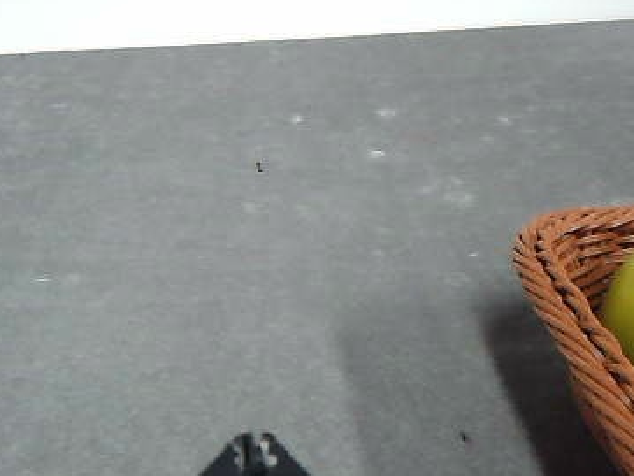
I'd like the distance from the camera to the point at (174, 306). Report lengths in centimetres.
Roughly 37.4 centimetres.
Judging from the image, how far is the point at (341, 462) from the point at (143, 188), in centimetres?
About 25.6 centimetres.
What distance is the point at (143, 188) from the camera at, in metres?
About 0.486 metres from the camera.
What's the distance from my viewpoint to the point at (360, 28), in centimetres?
The point at (360, 28) sits about 75.7 centimetres away.
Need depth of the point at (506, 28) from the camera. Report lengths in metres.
Depth: 0.761 metres.
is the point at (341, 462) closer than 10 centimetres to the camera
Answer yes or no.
no
